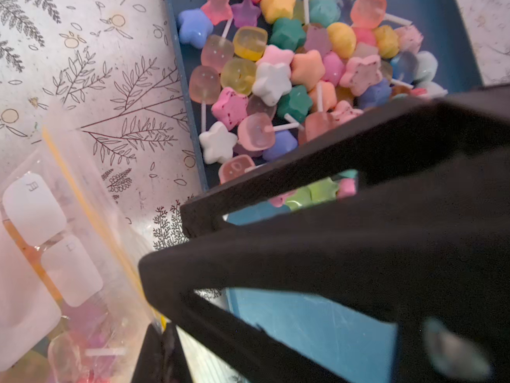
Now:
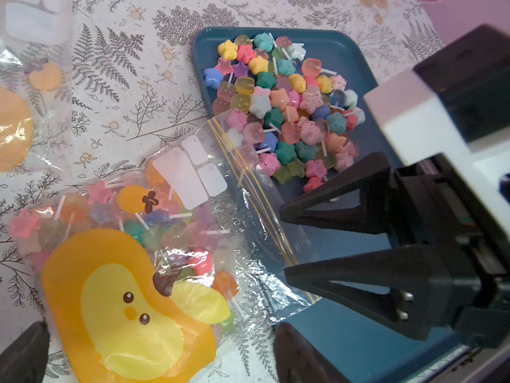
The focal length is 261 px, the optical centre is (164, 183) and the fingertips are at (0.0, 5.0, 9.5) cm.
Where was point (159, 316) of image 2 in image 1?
out of view
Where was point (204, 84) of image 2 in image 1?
[178, 40]
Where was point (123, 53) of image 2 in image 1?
out of view
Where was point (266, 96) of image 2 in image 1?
[285, 65]
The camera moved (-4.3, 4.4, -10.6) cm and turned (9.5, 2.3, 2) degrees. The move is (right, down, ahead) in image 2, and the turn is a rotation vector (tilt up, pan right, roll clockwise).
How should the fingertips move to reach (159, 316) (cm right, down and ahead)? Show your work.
Match in image 1: out of view, so can't triangulate
Depth ≈ 18.3 cm
Right of the camera ≈ -0.3 cm
Down from the camera ≈ 8.8 cm
From the fingertips = (right, down, depth) − fingertips = (-0.3, 8.8, 18.3) − (0.0, 5.0, 9.5) = (-0.3, 3.8, 8.8) cm
Between the fingers? no
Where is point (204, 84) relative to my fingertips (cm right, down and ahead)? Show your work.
Match in image 1: (178, 40)
Lens distortion: small
Without the rotation = (178, 40) rotated by (-9.5, -2.3, -2) degrees = (163, 92)
Disparity in x = 163 − 204 = -41 px
Pixels from centre = 163 − 164 = -1 px
Depth = (focal length × move right − pixels from centre × move ahead) / disparity = (261 × (-4.3) − (-1) × (-10.6)) / (-41) = (-1122.3 − 10.6) / (-41) = -1132.9 / (-41) = 27.6 cm
Right of the camera ≈ 4.3 cm
Down from the camera ≈ -9.8 cm
From the fingertips = (right, down, depth) − fingertips = (4.3, -9.8, 27.6) − (0.0, 5.0, 9.5) = (4.3, -14.8, 18.1) cm
Between the fingers? no
